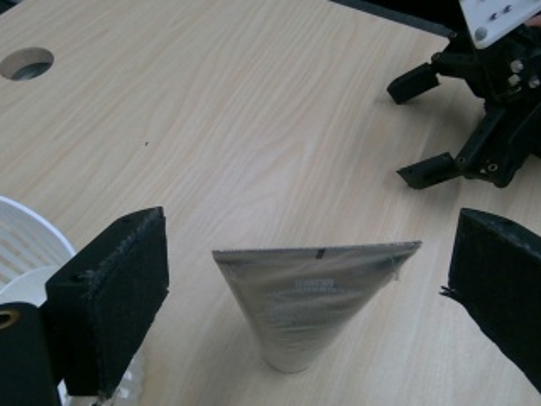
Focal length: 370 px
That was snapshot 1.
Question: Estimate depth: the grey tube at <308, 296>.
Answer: 4.9 inches

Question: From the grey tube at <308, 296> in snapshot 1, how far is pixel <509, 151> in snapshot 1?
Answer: 7.4 inches

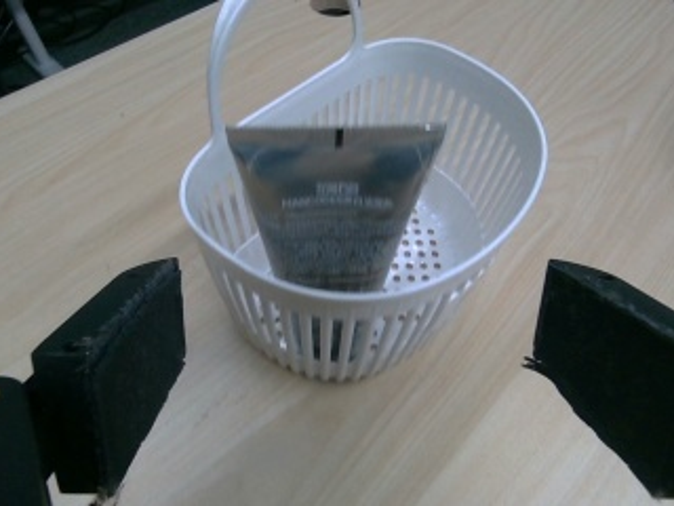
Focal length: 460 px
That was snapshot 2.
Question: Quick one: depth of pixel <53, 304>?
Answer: 9.9 inches

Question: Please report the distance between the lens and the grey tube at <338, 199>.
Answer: 5.7 inches

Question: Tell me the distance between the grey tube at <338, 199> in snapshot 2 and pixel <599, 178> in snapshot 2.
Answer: 10.3 inches

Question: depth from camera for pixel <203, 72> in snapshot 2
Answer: 14.9 inches

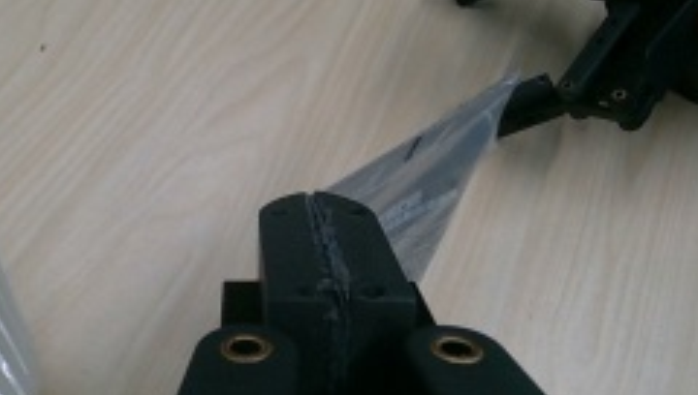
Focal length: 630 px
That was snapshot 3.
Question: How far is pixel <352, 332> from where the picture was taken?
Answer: 3.2 inches

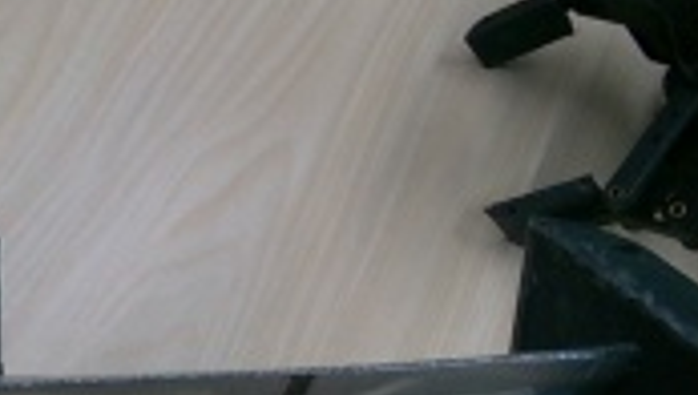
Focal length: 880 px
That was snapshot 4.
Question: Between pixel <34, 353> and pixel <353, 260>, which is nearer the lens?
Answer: pixel <34, 353>

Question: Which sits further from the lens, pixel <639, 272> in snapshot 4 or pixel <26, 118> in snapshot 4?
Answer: pixel <26, 118> in snapshot 4

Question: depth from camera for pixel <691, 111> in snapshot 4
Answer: 12.7 inches

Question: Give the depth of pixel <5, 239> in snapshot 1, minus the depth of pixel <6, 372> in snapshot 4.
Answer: -3.8 inches

